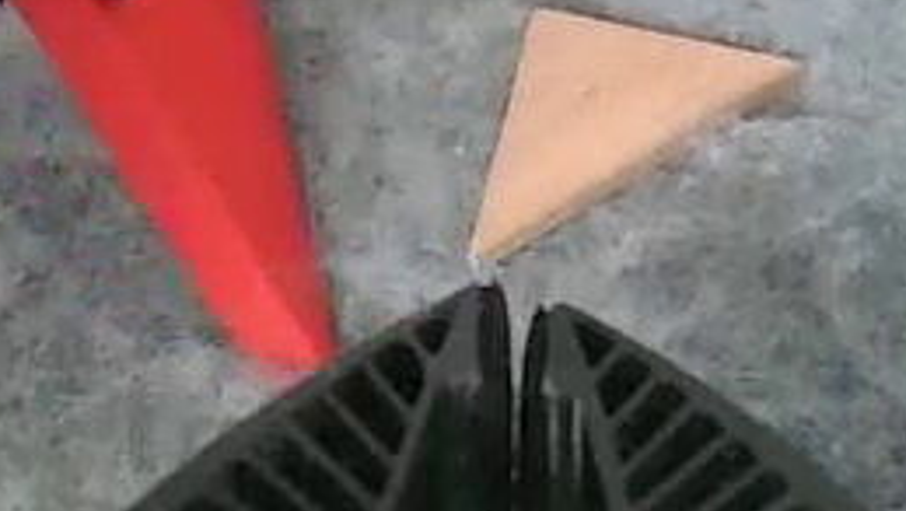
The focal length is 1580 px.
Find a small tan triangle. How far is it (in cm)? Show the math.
Location: (606, 99)
Edges: (549, 13), (644, 172)
Size in the image = √((644 - 549)² + (172 - 13)²) = 185 px
Actual size ≈ 2.5 cm
Distance from the camera = focal length × actual size / size in the image = 1580 × 2.5 / 185 = 21.4 cm
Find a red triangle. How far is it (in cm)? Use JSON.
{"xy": [169, 64], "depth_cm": 17.9}
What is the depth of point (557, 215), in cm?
20.0
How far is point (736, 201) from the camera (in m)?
0.201
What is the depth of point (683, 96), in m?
0.203
